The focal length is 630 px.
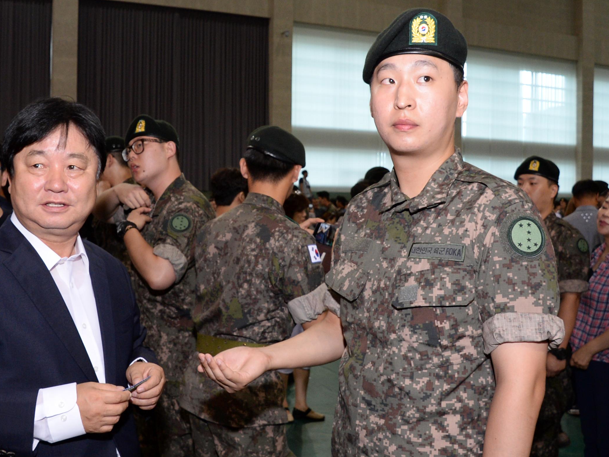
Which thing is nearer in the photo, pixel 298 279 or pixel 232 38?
pixel 298 279

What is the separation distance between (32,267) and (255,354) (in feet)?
1.97

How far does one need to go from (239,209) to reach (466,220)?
1466 millimetres

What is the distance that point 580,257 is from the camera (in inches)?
144

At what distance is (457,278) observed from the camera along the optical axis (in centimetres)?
139

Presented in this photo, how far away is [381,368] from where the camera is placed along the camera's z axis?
1465 millimetres

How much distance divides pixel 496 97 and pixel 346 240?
615 inches

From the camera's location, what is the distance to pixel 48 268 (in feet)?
5.23

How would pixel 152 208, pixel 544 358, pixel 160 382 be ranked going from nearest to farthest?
pixel 544 358, pixel 160 382, pixel 152 208

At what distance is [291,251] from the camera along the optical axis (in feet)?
8.58

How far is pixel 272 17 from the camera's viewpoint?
1355 centimetres

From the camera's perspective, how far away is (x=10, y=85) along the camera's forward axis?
12.2 meters

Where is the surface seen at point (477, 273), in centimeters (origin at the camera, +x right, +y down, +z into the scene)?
(37, 10, 139)

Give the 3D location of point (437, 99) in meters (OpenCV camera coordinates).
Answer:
(0.31, -0.30, 1.47)

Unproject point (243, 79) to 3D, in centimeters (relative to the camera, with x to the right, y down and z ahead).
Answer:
(-136, -333, 1398)

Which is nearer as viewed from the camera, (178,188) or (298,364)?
(298,364)

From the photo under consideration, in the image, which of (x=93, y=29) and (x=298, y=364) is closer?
(x=298, y=364)

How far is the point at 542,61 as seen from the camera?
1674 centimetres

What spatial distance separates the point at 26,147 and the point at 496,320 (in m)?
1.20

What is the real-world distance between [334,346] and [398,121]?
636 mm

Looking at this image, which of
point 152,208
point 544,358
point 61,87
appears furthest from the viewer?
point 61,87

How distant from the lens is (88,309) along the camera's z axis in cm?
167

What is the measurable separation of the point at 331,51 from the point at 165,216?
11935 millimetres
